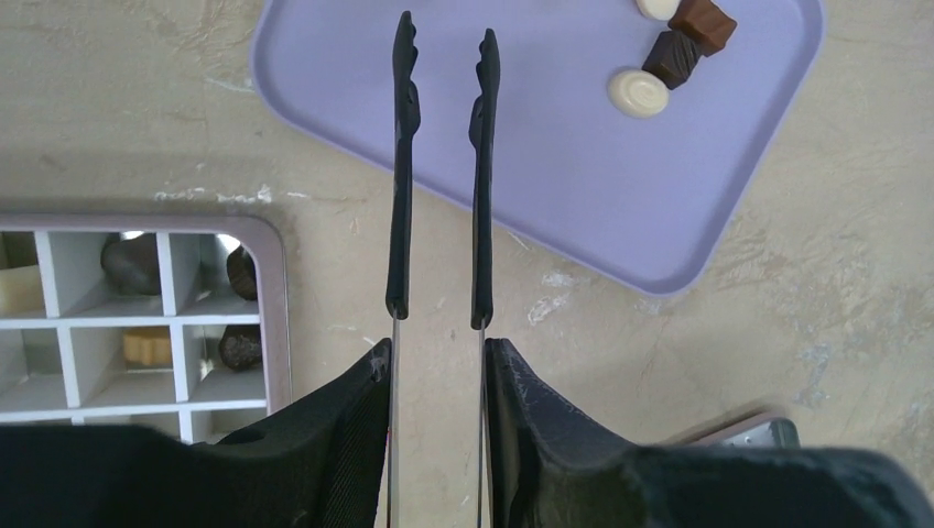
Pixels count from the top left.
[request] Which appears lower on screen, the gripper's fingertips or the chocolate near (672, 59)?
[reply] The gripper's fingertips.
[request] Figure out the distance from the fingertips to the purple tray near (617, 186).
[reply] 205 mm.
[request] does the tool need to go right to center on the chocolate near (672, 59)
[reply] Yes.
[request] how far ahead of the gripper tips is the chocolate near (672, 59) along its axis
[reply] 201 mm.
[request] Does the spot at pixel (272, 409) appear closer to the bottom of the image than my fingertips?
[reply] Yes.
